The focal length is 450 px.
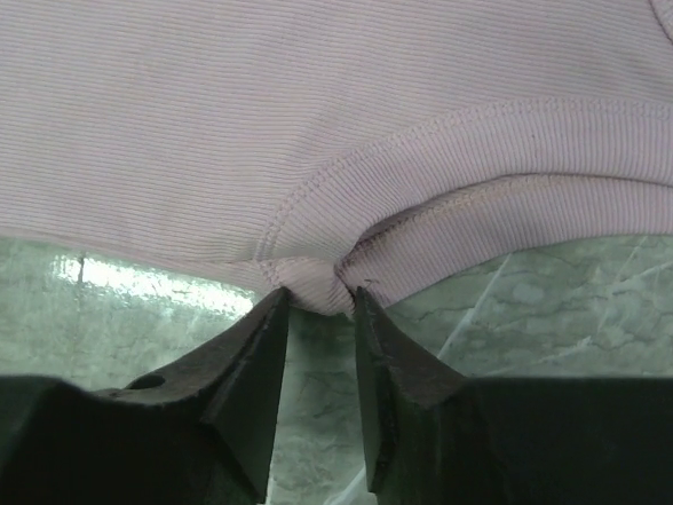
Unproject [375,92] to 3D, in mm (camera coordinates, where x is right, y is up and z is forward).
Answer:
(12, 50, 141)

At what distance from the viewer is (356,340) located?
0.483 feet

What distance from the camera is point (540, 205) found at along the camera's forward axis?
0.144 metres

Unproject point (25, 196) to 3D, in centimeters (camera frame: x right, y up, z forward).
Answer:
(-10.8, 1.9, 15.4)

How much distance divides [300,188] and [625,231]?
0.107 m

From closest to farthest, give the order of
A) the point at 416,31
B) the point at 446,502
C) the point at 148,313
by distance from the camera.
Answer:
the point at 446,502 < the point at 416,31 < the point at 148,313

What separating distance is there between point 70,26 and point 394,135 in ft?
0.371

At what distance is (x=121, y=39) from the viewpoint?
0.146 meters

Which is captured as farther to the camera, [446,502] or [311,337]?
[311,337]

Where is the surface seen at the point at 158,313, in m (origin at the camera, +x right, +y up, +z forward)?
(-0.062, -0.021, 0.157)

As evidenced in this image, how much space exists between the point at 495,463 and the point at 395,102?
0.127m

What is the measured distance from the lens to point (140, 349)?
0.159 m

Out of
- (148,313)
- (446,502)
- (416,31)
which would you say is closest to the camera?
(446,502)

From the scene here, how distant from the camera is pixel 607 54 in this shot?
135 millimetres

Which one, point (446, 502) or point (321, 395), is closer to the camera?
point (446, 502)

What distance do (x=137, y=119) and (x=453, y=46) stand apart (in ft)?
0.343

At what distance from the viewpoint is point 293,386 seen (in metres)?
0.158

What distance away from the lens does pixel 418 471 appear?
5.3cm

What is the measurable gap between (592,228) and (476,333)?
5.1cm

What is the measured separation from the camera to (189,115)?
147 millimetres

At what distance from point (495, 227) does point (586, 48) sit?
60mm

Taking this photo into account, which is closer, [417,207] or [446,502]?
[446,502]

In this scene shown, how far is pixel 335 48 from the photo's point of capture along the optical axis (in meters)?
0.140
